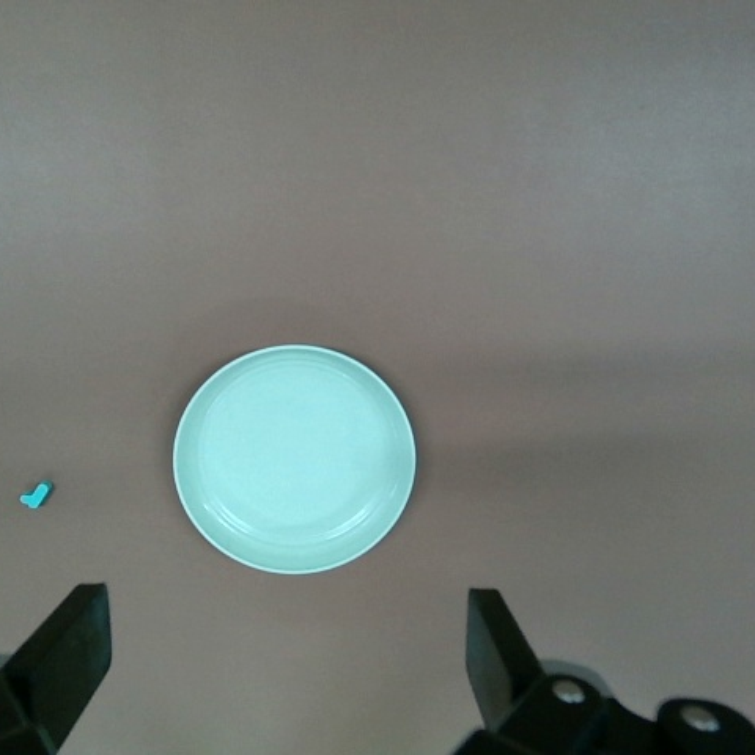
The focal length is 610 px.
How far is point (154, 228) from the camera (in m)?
0.476
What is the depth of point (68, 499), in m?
0.522
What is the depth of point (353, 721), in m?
0.583
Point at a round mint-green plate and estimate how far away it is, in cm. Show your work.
Location: (293, 449)
Opposite edges: (173, 459), (414, 459)
Span in the image = 414 - 173 = 241 px
Real span ≈ 19.7 cm
Depth = focal length * real span / span in the image = 610 * 19.7 / 241 = 49.9 cm
